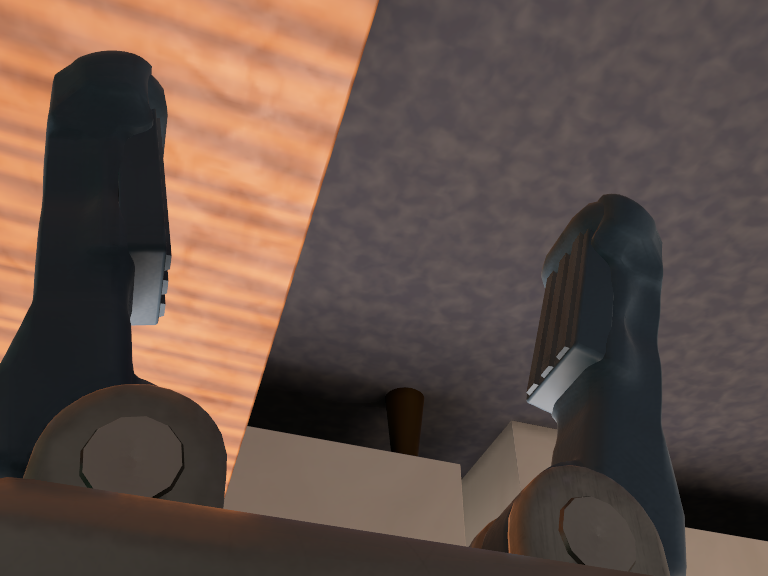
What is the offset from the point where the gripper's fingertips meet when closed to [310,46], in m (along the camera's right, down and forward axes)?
(-0.032, -0.091, 0.187)

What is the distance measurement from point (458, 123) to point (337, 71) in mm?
937

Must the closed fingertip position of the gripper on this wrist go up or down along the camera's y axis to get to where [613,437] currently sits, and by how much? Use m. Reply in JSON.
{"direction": "down", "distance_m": 0.040}

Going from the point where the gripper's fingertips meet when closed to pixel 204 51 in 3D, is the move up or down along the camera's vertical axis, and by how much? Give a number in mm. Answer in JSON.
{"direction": "up", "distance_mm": 90}

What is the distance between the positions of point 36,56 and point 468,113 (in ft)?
3.170

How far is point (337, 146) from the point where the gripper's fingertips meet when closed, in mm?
1168

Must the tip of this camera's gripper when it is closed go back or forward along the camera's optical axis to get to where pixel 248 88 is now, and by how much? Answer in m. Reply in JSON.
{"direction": "forward", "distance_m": 0.203}

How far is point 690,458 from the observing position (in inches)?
81.14

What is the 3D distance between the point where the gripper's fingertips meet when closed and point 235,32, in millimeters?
217

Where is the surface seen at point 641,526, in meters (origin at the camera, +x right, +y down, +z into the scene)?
(0.030, 0.027, 0.077)

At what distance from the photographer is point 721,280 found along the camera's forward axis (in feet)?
4.917

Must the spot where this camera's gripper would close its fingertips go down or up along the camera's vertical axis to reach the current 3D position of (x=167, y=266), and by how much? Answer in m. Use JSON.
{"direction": "down", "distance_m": 0.018}

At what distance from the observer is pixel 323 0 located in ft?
0.961

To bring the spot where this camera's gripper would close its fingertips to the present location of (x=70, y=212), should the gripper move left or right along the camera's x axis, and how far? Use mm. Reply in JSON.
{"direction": "left", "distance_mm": 38}

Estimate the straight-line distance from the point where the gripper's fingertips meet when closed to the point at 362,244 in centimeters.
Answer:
132.1

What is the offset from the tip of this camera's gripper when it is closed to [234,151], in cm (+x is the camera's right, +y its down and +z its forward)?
(-7.7, -5.2, 23.0)

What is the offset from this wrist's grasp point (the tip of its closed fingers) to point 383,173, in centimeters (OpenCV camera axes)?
(0.1, -20.4, 118.1)

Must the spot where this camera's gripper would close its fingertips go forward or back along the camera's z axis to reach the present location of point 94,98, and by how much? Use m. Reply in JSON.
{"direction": "back", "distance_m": 0.026}

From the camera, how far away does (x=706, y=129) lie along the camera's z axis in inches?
47.97

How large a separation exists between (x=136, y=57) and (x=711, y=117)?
1.295 meters
